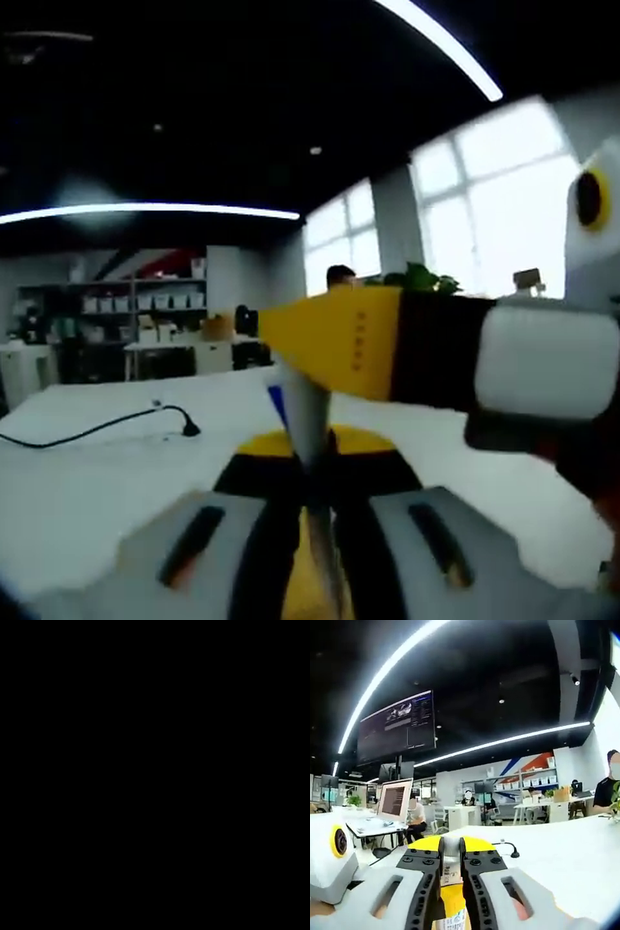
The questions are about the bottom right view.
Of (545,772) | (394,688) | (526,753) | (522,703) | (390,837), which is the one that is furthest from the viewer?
(526,753)

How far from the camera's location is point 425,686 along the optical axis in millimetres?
1985

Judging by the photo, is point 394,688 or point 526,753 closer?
point 394,688

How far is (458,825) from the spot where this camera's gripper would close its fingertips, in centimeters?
341.7

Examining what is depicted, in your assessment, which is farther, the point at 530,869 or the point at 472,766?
the point at 472,766

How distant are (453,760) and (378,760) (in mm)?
4601

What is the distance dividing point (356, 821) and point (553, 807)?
2.89m

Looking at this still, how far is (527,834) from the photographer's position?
0.71 meters

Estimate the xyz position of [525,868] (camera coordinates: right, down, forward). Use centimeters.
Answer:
(20.3, 29.9, 33.4)

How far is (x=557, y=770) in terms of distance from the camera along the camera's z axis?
406.0 cm

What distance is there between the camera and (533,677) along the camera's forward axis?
1785mm

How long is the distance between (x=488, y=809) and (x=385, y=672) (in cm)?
440.1

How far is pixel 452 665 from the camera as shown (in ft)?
5.29

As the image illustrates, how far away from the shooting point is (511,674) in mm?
1788

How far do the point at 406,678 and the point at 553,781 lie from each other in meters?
5.03

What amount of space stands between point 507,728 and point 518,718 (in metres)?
0.51

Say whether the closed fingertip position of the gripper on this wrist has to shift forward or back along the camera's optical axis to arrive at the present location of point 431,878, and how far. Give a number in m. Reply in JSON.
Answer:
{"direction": "back", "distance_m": 0.076}

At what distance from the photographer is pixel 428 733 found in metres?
0.63

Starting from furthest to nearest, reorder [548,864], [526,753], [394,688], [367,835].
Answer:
[526,753] > [394,688] > [367,835] > [548,864]

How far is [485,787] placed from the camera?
4156 millimetres

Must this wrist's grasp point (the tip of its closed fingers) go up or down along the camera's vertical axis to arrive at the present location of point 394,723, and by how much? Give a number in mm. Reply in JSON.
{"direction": "up", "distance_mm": 357}

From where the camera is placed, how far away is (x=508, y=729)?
3.53 m

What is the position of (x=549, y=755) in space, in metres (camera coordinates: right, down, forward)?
(3.178, -0.702, 4.386)

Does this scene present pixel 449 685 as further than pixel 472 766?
No

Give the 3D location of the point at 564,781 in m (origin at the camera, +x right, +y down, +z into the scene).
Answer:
(3.498, 0.234, 3.825)

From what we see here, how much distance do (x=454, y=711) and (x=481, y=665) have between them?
4.225 ft

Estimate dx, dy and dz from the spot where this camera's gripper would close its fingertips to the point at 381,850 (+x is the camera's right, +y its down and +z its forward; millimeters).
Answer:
(-350, 274, 308)
